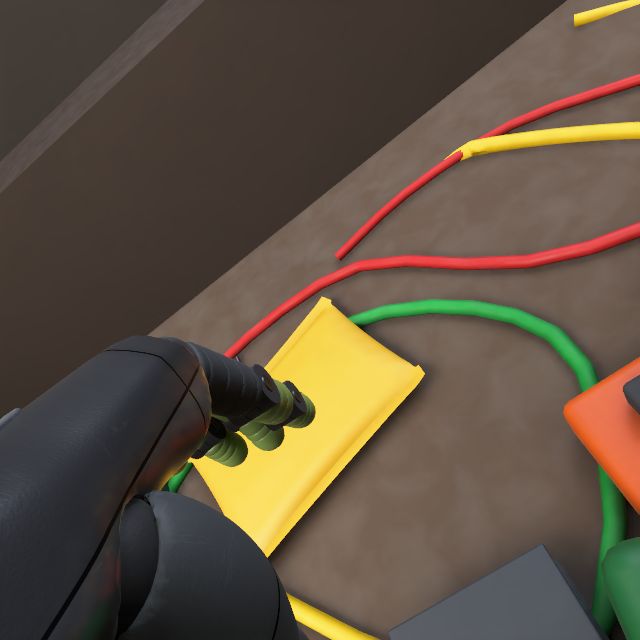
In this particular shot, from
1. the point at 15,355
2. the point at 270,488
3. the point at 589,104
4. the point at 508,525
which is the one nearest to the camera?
the point at 508,525

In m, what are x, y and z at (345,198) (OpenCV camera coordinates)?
(0.037, -0.176, 0.783)

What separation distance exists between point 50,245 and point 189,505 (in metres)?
1.693

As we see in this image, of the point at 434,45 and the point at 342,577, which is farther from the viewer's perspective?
the point at 434,45

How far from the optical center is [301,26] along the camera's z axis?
140.0 centimetres

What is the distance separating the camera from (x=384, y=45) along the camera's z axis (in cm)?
149.4

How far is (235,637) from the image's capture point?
9.3 cm

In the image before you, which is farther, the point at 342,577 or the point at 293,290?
the point at 293,290

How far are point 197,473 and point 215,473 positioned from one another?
0.065 m

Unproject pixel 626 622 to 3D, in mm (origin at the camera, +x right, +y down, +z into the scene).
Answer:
(171, 168, 301)

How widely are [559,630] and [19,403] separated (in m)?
2.017

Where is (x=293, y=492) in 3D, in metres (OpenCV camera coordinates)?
(-0.027, 0.173, 0.541)

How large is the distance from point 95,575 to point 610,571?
0.331 metres

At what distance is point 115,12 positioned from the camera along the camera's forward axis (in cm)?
153.3

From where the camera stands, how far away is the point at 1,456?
0.084 m

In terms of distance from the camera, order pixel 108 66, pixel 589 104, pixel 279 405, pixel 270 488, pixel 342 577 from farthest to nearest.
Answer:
pixel 108 66 → pixel 589 104 → pixel 270 488 → pixel 342 577 → pixel 279 405

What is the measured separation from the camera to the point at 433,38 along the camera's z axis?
152.2 centimetres

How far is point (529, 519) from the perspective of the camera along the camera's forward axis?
16.95 inches

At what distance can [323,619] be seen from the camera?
1.543ft

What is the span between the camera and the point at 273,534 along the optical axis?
1.763ft

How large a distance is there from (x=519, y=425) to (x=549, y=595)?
0.150m

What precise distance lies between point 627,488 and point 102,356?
366mm

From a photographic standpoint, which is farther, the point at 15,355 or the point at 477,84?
the point at 15,355
